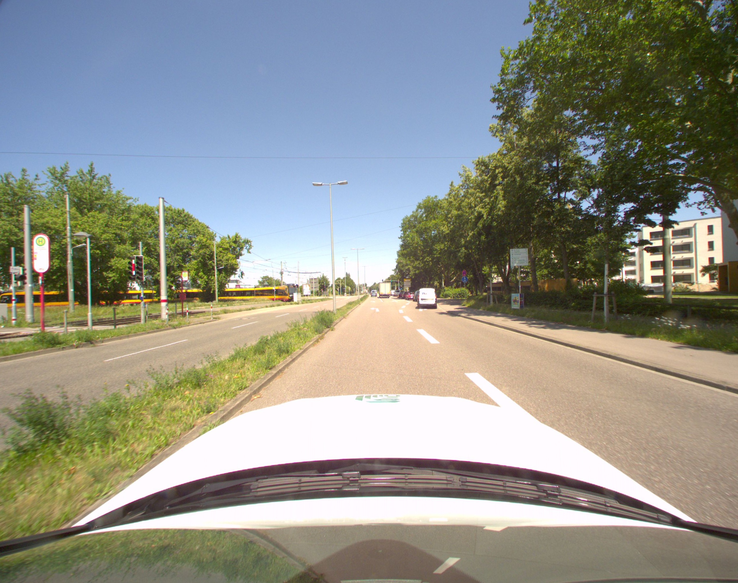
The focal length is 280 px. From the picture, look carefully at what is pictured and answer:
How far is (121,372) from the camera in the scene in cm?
591

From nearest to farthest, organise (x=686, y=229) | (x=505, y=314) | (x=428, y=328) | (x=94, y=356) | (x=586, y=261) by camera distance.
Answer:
1. (x=94, y=356)
2. (x=428, y=328)
3. (x=505, y=314)
4. (x=586, y=261)
5. (x=686, y=229)

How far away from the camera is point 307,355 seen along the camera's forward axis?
6.76 m

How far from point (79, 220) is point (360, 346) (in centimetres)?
4824

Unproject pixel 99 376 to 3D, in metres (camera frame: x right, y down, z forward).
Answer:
(-5.66, 1.77, 5.69)

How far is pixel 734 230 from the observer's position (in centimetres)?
1144

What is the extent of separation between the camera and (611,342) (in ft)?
24.1

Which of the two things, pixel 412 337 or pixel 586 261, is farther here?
pixel 586 261

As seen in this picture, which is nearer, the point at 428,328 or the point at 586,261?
the point at 428,328

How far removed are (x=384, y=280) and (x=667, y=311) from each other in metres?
54.4

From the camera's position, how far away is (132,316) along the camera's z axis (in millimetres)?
22152

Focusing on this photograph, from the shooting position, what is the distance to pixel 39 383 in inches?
210

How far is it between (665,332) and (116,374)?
13.5 metres

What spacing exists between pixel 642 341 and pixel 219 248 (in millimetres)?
54538

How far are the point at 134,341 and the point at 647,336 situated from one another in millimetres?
17417

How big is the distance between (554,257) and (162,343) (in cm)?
2456

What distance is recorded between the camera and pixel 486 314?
16.6m

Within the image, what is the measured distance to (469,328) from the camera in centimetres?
1149

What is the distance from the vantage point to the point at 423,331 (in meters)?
10.5

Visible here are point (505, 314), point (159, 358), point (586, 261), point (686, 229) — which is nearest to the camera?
point (159, 358)

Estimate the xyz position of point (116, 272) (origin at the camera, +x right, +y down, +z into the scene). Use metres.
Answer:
(-35.26, -2.30, 37.80)

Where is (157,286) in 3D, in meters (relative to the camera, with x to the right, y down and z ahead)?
(-37.15, -0.55, 47.24)

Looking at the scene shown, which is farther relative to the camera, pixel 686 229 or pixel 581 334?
pixel 686 229
